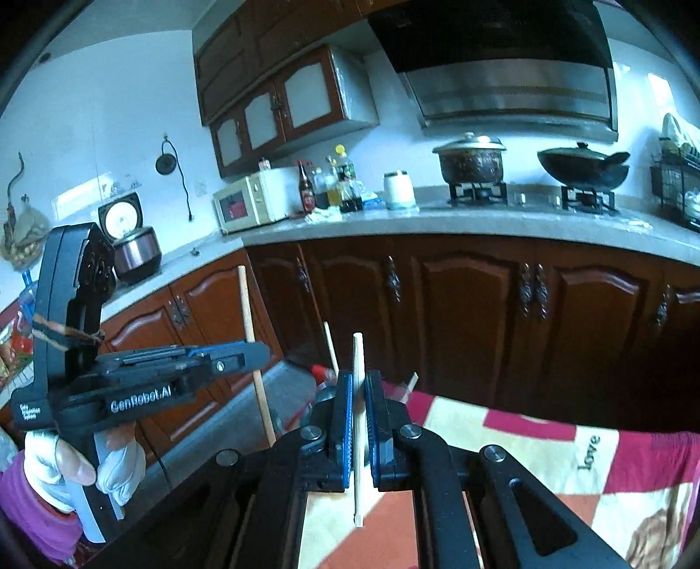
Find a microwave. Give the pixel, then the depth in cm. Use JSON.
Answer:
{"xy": [245, 204], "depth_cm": 132.9}

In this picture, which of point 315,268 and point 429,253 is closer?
point 429,253

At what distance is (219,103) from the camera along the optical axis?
114.1cm

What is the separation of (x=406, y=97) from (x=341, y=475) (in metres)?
1.395

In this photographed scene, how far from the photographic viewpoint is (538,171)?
807mm

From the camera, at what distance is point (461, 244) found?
653 mm

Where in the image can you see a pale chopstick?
[358,350]

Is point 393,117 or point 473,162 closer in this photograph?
point 473,162

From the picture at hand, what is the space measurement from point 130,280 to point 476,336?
1.359m

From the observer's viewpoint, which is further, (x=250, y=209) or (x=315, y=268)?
(x=250, y=209)

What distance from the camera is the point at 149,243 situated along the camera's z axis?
2.960ft

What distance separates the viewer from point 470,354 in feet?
2.621

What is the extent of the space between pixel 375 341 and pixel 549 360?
628 millimetres

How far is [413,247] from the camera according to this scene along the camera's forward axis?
0.743 metres

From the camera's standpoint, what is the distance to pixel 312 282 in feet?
3.500

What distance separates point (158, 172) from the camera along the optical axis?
3.801 feet

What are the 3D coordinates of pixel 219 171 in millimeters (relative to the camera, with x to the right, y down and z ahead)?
(-907, -953, 1500)

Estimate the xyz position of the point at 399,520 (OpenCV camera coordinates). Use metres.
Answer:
(0.067, 0.299, 0.297)

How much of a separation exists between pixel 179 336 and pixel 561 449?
4.261 ft
